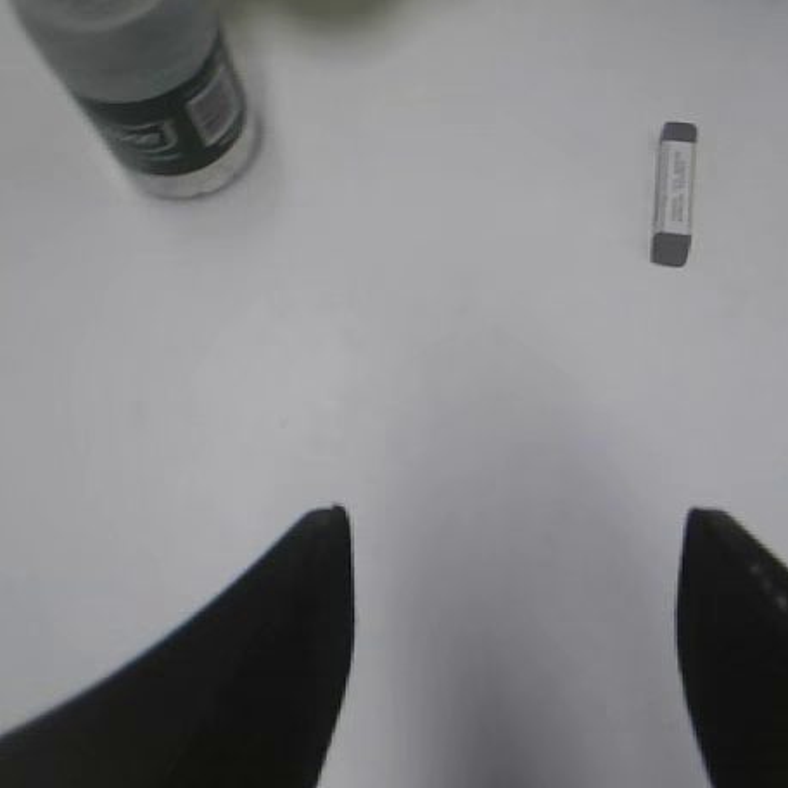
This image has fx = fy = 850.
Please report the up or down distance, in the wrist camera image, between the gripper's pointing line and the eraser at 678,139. 2.5 cm up
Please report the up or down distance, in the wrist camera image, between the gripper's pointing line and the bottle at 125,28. 7.2 cm up
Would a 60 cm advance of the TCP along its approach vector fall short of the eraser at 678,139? nope
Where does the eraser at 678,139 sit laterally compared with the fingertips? 7.5 cm to the right
